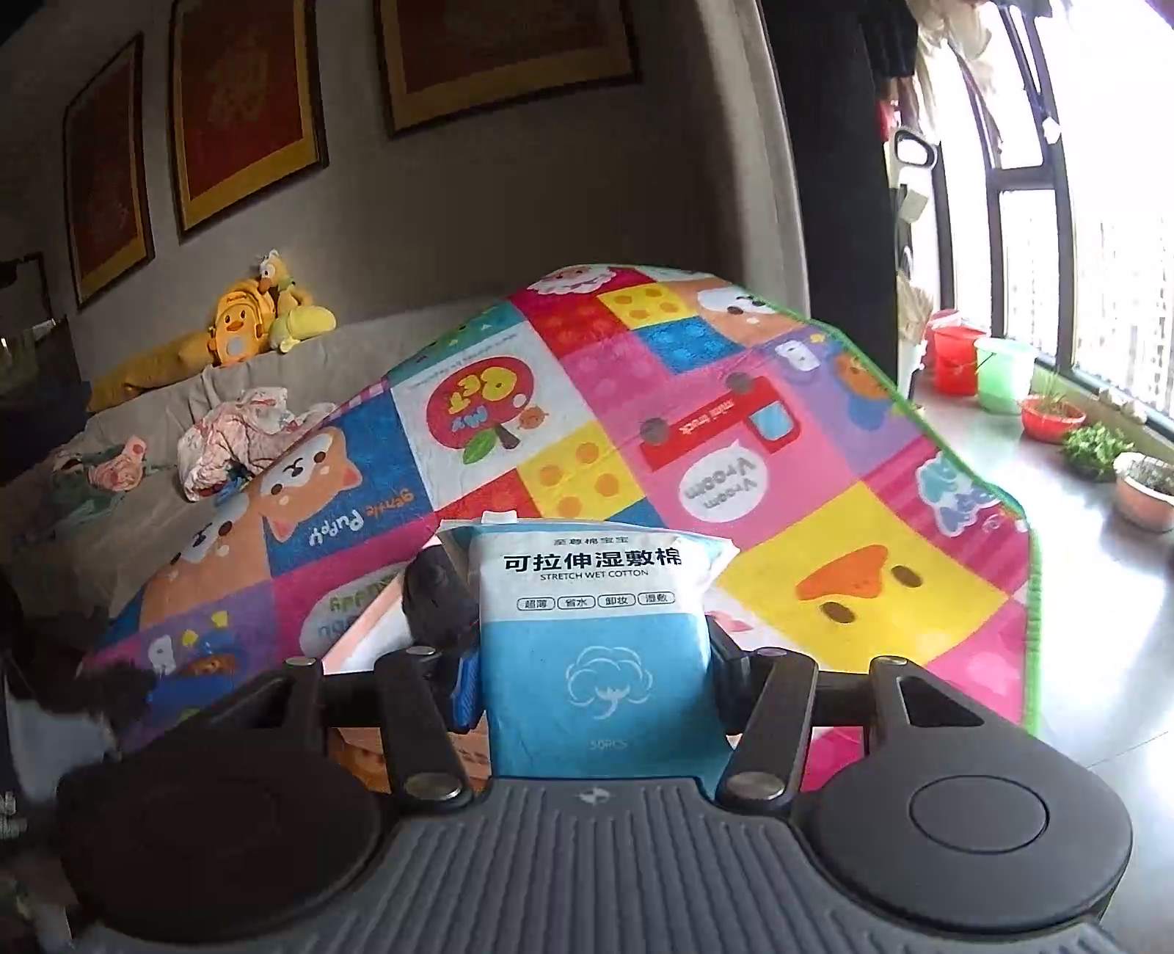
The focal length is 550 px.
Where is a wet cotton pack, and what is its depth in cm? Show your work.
Position in the image: (599, 646)
Edges: (481, 651), (710, 657)
Apparent size = √((710 - 481)² + (657 - 651)²) = 229 px
Real size ≈ 4.8 cm
Depth = focal length × real size / apparent size = 550 × 4.8 / 229 = 11.5 cm
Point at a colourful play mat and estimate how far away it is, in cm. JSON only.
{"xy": [844, 470], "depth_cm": 51.2}
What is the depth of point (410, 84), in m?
1.127
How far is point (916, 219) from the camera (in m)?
1.184
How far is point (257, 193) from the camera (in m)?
1.298
